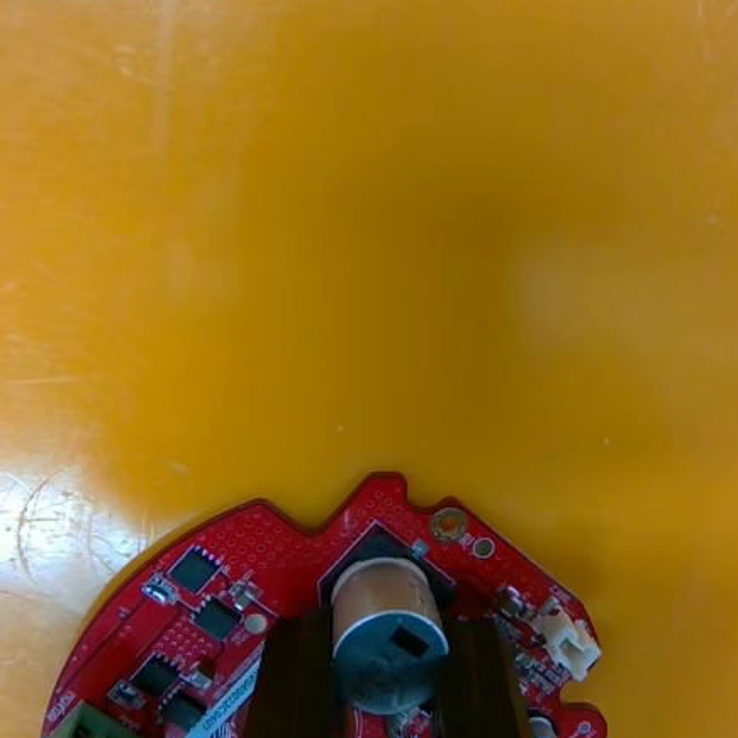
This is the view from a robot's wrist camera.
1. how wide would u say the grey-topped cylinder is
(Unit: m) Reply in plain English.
About 0.015m.
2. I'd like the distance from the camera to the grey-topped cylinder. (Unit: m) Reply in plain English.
0.093m.
